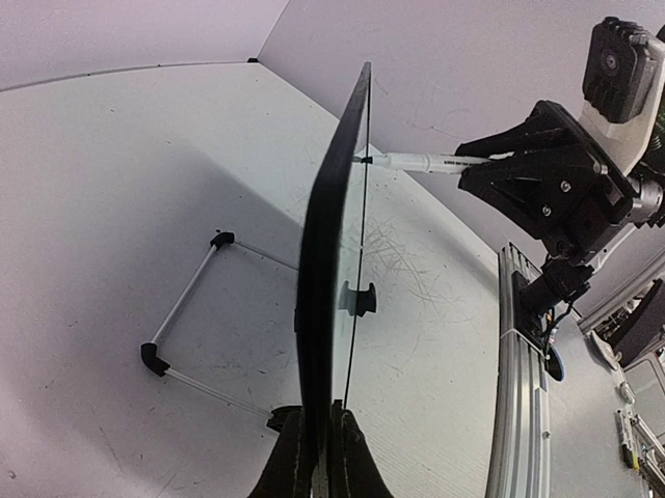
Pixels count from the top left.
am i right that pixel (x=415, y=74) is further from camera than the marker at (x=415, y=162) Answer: Yes.
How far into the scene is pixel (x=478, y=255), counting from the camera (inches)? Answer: 25.7 in.
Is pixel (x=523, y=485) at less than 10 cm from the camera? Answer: No.
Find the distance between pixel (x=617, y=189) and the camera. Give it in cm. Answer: 15.6 cm.
